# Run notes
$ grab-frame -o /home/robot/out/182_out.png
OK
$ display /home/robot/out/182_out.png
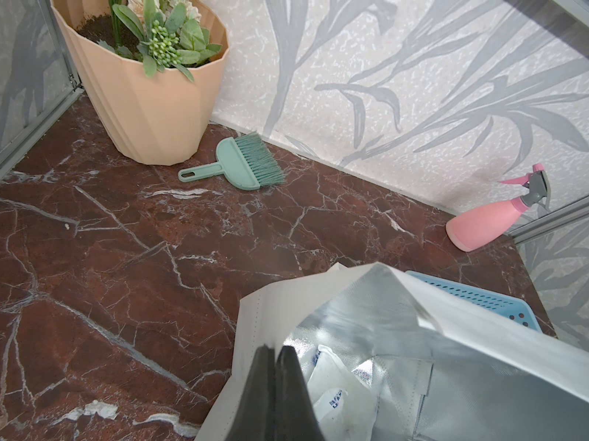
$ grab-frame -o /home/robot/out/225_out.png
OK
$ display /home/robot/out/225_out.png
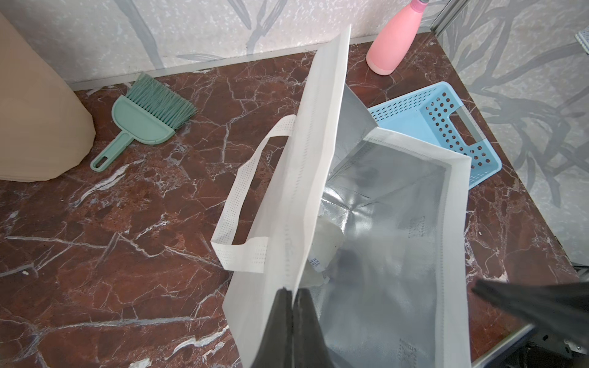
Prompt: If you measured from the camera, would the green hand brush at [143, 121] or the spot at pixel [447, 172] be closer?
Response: the spot at pixel [447, 172]

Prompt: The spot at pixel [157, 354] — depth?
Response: approximately 309 millimeters

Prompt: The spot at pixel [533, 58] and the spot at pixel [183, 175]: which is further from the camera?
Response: the spot at pixel [533, 58]

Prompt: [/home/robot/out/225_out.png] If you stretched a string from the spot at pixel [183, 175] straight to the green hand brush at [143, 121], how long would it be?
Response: approximately 126 millimeters

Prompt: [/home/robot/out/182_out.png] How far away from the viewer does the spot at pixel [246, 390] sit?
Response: approximately 71 millimeters

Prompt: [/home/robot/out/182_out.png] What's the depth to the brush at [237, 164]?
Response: approximately 471 millimeters

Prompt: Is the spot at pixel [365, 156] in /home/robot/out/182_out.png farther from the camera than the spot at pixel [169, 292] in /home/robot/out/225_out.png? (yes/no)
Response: yes

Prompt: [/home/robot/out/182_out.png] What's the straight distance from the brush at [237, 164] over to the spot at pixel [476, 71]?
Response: approximately 461 millimeters

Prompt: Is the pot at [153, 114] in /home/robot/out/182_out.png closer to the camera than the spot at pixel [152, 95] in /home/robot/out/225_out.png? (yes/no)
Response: yes

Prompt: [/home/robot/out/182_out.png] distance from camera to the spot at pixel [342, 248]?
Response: approximately 490 millimeters

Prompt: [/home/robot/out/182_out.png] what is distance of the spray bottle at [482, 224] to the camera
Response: approximately 594 millimeters

